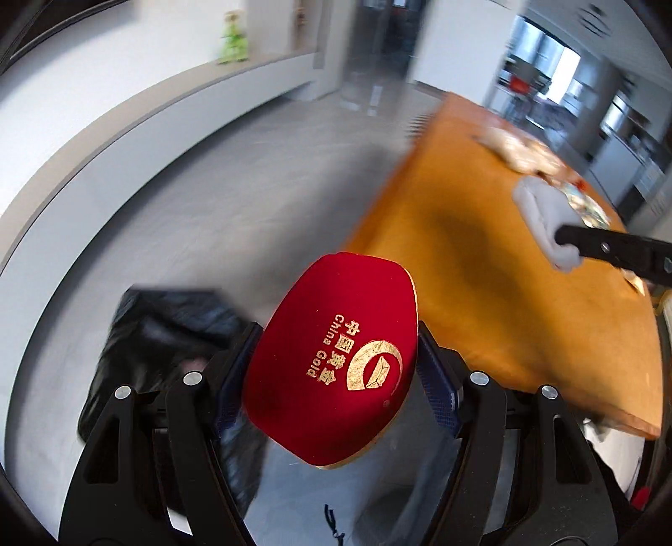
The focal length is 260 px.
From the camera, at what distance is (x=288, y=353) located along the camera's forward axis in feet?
0.257

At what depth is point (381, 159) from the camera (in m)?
1.079

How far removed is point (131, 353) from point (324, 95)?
171.8cm

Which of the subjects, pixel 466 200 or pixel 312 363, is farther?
pixel 466 200

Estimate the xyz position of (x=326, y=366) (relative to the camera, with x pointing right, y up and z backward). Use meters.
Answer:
(-0.003, -0.030, -0.077)

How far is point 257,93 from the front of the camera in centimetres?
86.6

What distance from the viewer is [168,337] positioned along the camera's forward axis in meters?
0.413

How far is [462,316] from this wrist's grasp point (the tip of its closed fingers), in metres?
0.099

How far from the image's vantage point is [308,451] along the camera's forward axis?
0.227 feet

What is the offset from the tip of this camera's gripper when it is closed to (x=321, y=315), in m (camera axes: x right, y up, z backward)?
(-0.005, 0.019, 0.047)

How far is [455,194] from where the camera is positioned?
254 mm

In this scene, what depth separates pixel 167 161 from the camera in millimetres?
633

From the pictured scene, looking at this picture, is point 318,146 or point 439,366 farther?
point 318,146

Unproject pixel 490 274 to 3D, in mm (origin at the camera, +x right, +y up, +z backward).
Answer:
(134, -6, -198)

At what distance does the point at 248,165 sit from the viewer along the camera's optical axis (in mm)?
928

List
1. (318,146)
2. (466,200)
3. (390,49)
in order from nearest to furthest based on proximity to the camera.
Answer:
(466,200) < (318,146) < (390,49)

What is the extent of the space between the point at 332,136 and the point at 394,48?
3730 mm

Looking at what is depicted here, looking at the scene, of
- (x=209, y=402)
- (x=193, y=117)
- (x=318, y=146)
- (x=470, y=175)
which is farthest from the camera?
(x=318, y=146)

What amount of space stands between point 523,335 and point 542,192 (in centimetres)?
11.7

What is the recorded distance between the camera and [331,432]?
0.071m

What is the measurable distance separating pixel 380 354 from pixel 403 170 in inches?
9.13

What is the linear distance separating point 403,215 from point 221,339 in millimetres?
351

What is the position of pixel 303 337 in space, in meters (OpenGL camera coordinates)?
(-0.011, -0.022, -0.081)

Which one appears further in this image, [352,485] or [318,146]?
[318,146]

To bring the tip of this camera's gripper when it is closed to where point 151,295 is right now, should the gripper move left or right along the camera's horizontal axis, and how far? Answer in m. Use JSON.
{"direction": "left", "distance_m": 0.319}

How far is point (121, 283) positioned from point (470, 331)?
85.3 cm

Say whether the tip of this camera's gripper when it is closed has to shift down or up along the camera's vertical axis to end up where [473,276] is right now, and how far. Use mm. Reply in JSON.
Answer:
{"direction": "up", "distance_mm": 28}
